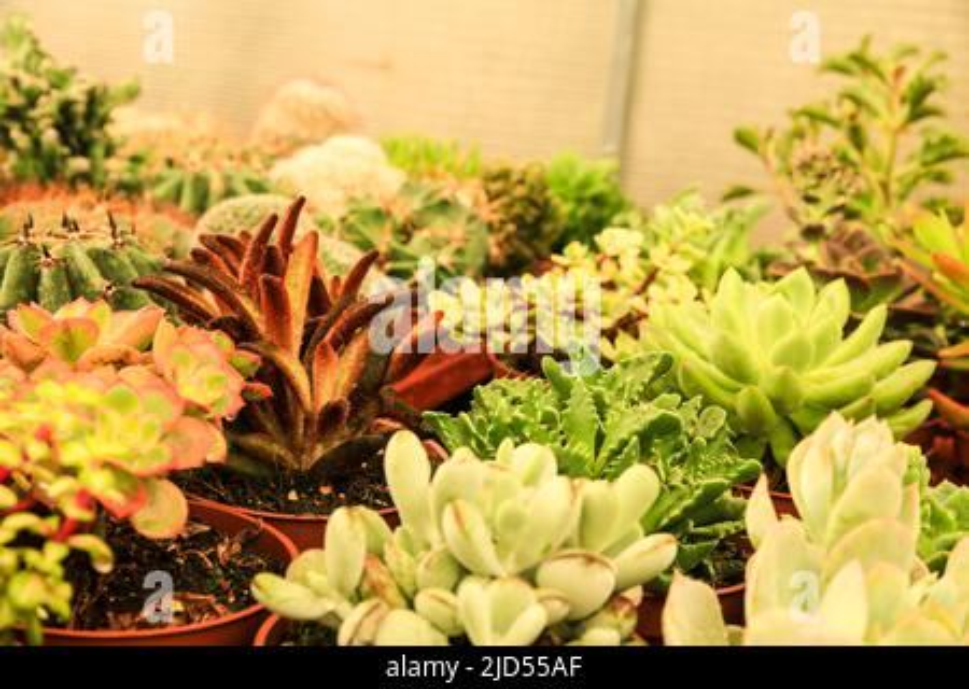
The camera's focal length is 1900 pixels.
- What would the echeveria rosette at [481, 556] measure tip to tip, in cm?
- Approximately 10.1cm
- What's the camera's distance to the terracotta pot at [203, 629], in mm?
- Approximately 469mm
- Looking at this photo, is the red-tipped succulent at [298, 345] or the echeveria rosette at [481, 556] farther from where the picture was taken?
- The red-tipped succulent
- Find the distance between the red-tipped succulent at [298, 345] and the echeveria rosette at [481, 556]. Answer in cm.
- Approximately 14.9cm
